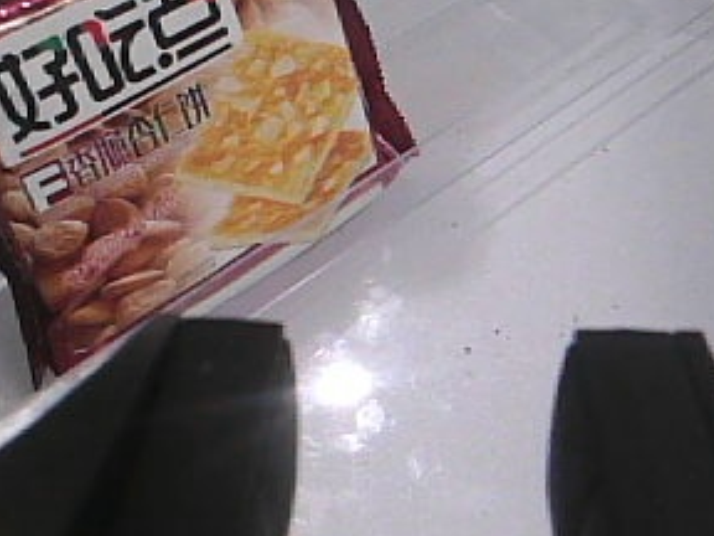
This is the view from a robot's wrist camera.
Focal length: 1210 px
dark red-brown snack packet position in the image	(x=172, y=117)
